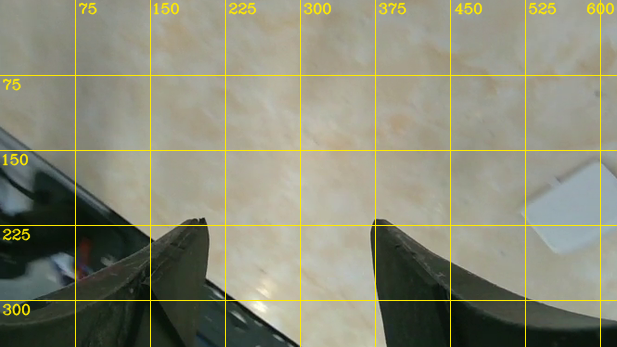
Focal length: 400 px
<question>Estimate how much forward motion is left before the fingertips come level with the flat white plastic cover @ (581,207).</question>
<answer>~1.9 inches</answer>
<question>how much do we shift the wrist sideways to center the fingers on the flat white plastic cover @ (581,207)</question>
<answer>6.4 inches to the right</answer>
